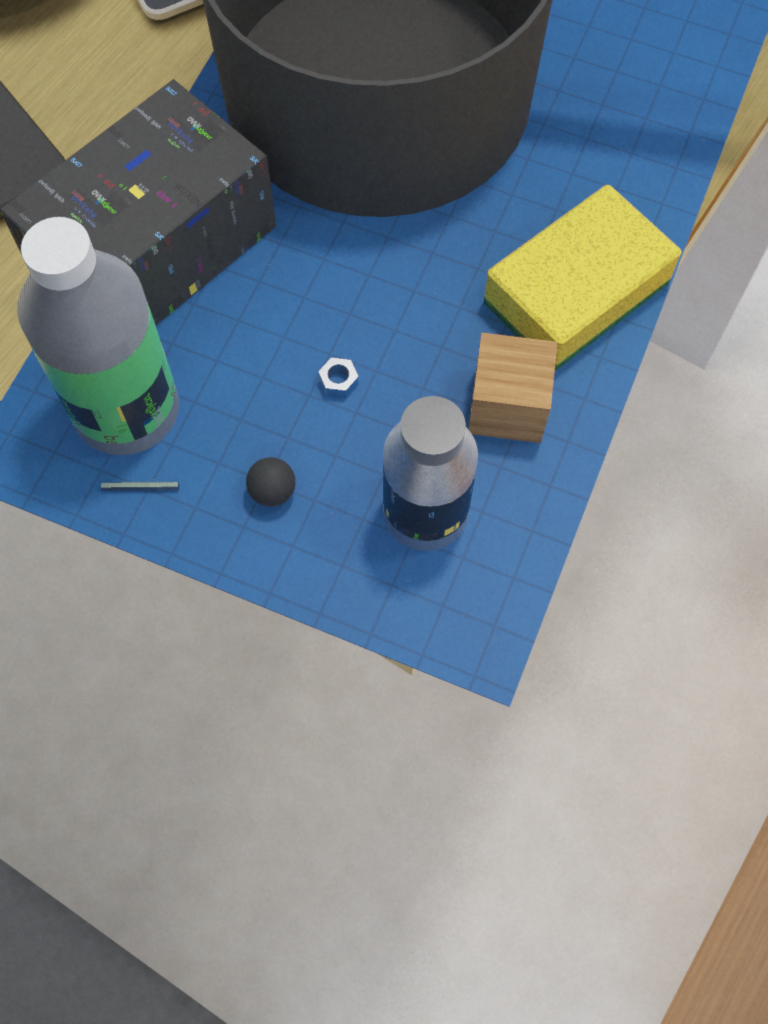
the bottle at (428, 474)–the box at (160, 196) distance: 8.8 in
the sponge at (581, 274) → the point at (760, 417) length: 39.9 in
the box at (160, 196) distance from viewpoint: 25.3 in
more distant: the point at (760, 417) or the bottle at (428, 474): The point at (760, 417)
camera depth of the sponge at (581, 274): 26.2 in
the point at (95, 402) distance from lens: 23.6 in
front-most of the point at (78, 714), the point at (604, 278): The point at (604, 278)
